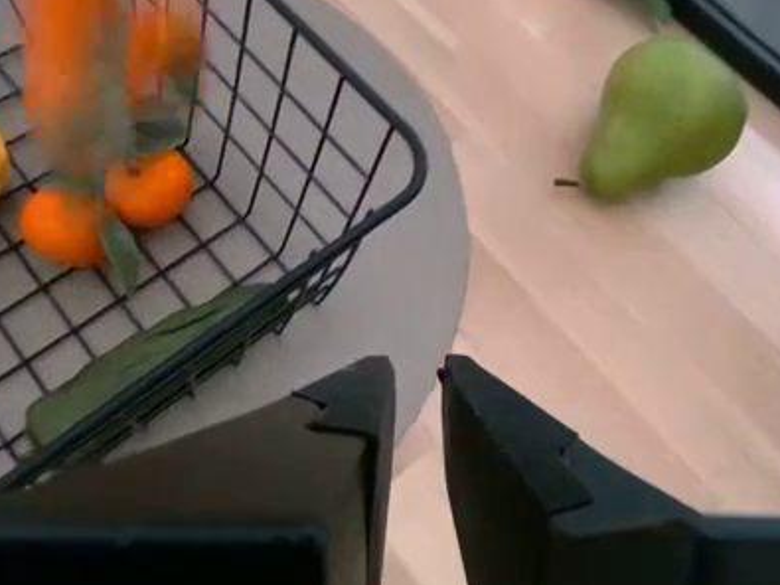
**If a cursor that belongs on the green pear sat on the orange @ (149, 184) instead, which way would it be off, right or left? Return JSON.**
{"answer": "left"}

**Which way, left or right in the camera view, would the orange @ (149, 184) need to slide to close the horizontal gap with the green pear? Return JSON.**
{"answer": "right"}

